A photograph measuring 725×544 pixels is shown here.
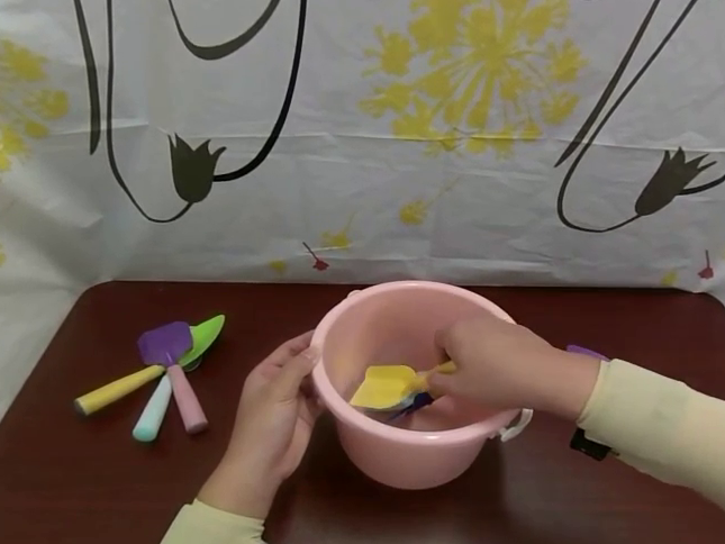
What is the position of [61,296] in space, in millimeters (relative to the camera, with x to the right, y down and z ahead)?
(-422, 38, 775)

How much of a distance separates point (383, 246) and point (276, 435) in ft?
1.242

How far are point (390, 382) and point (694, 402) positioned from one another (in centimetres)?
31.3

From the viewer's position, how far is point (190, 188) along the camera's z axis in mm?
693

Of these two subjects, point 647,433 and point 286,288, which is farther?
point 286,288

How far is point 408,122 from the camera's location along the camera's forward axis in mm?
625

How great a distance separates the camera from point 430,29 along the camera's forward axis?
1.791ft

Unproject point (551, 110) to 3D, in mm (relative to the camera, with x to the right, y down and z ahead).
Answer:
(219, -207, 613)

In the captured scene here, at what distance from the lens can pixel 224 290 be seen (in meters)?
0.858

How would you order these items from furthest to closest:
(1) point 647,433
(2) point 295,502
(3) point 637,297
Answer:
(3) point 637,297 → (2) point 295,502 → (1) point 647,433

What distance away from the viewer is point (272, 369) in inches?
20.55

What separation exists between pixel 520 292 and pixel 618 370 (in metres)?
0.511

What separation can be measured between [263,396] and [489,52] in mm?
451

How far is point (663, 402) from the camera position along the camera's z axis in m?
0.363

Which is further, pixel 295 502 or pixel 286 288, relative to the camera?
pixel 286 288

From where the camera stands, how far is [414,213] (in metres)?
0.729

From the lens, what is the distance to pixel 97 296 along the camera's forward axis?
0.836 meters

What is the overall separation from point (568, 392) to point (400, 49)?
413 mm

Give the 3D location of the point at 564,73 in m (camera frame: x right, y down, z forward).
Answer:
(0.222, -0.242, 0.582)

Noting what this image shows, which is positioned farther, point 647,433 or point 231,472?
point 231,472

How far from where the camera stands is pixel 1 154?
0.602 metres

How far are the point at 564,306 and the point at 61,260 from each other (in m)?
0.776

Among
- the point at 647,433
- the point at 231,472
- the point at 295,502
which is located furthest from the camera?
the point at 295,502
